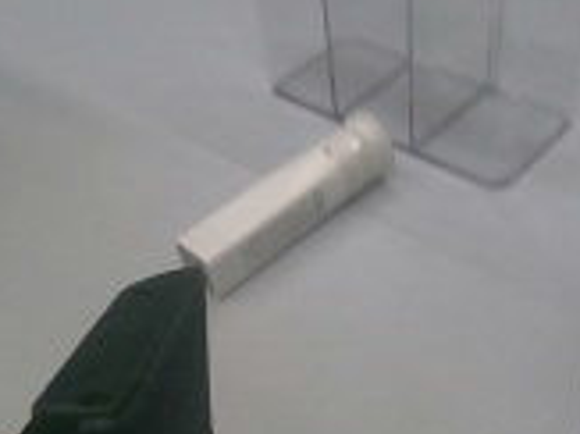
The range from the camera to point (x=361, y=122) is 12 inches.
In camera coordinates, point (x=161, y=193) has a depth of 13 inches.
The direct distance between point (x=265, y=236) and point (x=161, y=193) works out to 3 inches.
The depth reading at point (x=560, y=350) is 9 inches.
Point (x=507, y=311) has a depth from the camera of 10 inches.
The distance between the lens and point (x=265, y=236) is 11 inches.
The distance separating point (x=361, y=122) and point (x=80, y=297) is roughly 5 inches.
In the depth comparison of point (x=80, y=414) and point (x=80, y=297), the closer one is point (x=80, y=414).
